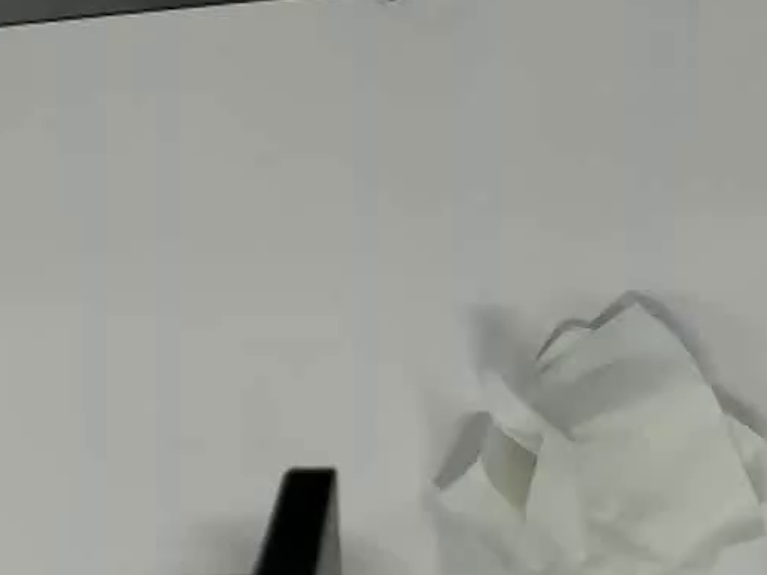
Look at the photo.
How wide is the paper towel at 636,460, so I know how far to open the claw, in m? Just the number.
0.119
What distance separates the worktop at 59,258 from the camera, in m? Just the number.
0.495
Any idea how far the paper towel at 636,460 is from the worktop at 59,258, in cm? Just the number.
27.0
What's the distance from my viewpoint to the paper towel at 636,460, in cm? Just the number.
50.8
